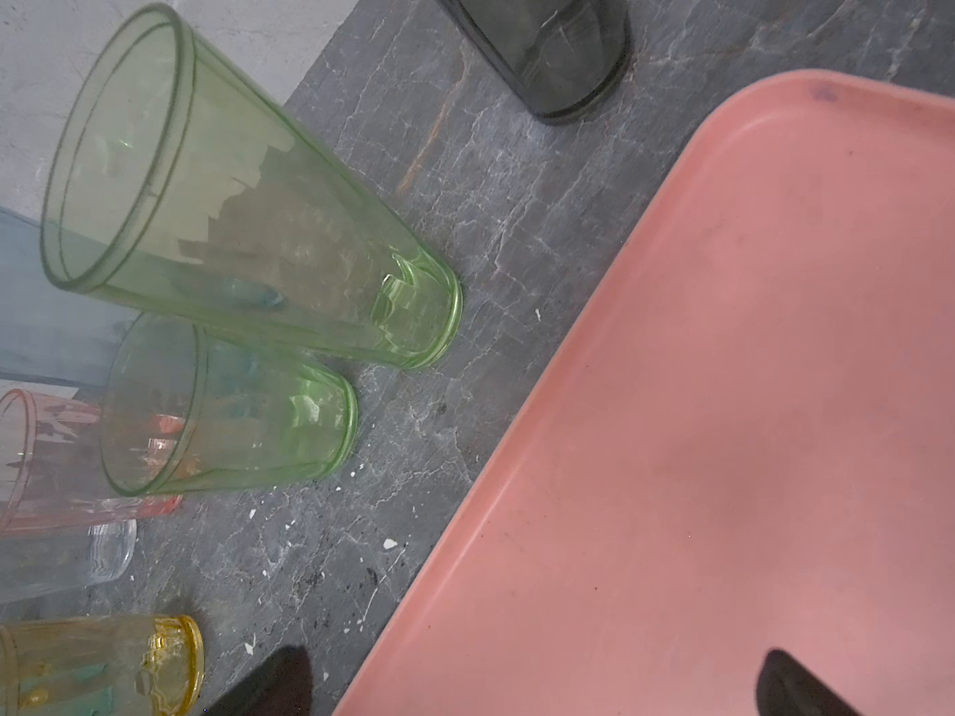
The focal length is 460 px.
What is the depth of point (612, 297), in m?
0.20
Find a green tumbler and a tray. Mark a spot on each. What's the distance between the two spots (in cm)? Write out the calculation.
Green tumbler: at (210, 219), depth ~ 13.1 cm
Tray: at (858, 443), depth ~ 15.1 cm
Gap across the image ~ 21.0 cm
Depth gap = 15.1 - 13.1 = 2.0 cm
Straight-line distance = sqrt(gap across the image**2 + depth gap**2) = sqrt(21.0**2 + 2.0**2) = 21.1 cm
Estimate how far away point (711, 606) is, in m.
0.16
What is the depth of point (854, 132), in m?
0.17
